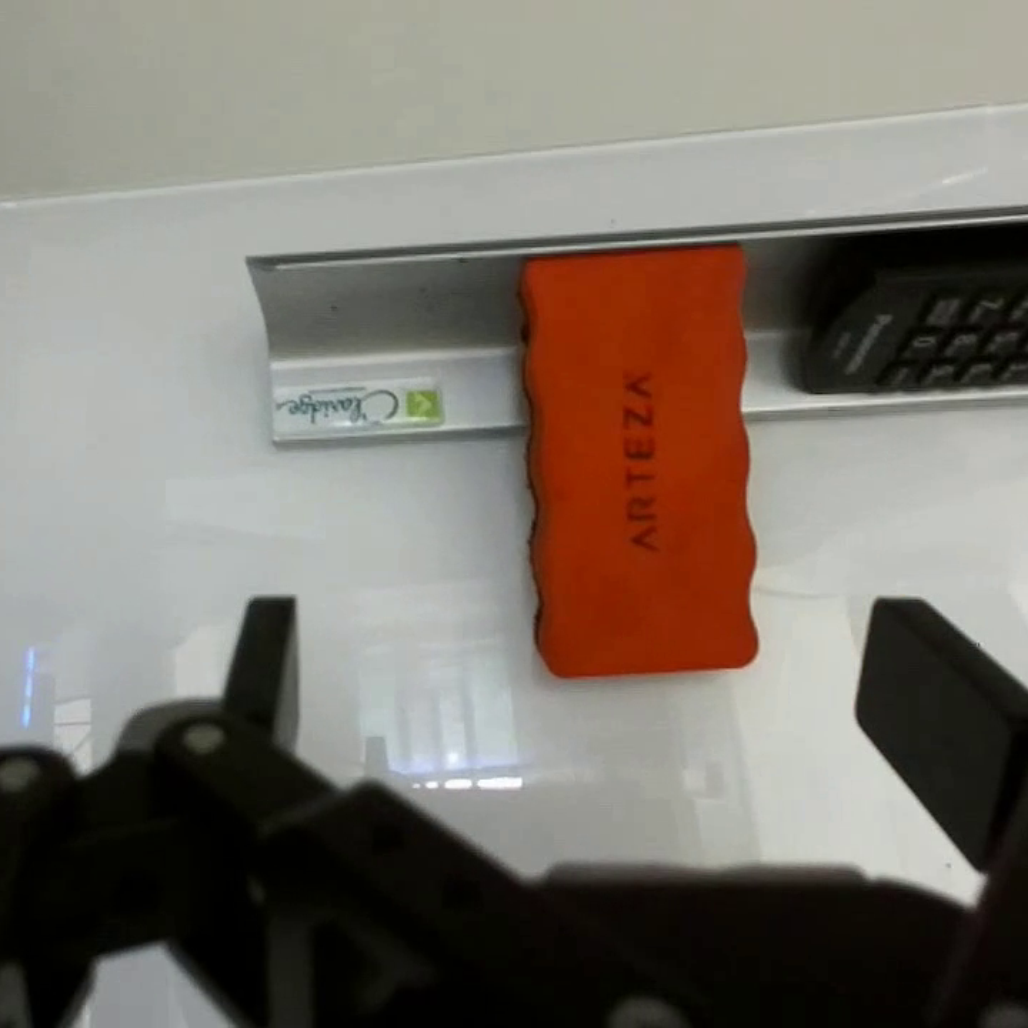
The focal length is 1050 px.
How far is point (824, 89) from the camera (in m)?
0.335
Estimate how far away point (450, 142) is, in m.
0.338
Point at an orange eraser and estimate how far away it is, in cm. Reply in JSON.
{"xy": [634, 351], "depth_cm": 26.8}
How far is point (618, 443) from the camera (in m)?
0.265
